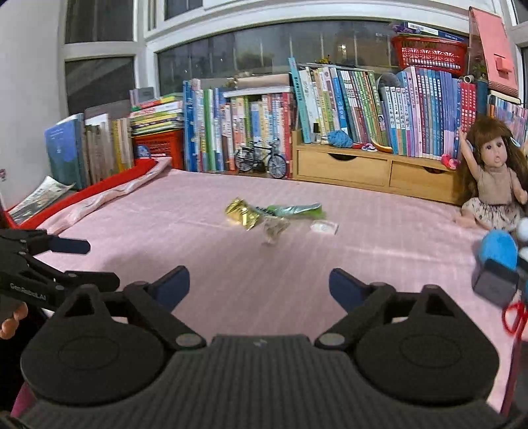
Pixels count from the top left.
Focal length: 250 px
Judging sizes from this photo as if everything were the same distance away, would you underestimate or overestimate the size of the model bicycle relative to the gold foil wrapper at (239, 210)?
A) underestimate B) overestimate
A) underestimate
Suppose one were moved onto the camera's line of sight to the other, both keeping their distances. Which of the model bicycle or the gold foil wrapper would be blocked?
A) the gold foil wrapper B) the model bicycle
B) the model bicycle
